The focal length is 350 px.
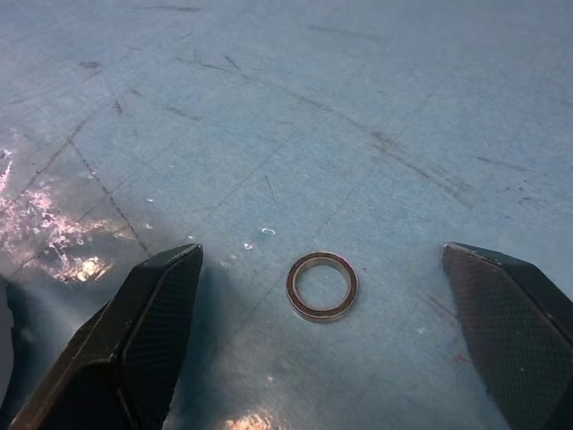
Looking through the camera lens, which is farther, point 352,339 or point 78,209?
point 78,209

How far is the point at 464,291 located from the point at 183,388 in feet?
0.250

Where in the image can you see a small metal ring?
[322, 286]

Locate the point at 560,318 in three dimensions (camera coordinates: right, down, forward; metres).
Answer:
(0.050, 0.018, 0.062)

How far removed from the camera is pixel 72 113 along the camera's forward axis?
0.166 m

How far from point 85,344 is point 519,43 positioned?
0.212 metres

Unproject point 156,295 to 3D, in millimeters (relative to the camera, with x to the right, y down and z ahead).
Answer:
(-25, 16, 71)

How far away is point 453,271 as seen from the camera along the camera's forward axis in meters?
0.095

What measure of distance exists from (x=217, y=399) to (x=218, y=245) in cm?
4.6

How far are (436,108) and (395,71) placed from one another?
0.101 feet

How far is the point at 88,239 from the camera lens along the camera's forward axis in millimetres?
122

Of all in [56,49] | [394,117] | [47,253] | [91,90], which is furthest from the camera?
[56,49]

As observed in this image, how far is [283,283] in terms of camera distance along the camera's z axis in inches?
4.21

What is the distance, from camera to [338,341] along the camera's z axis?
3.77 inches

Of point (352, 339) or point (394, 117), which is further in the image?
point (394, 117)

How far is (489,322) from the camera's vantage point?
0.256ft

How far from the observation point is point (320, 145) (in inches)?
5.49

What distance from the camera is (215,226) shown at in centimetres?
12.1
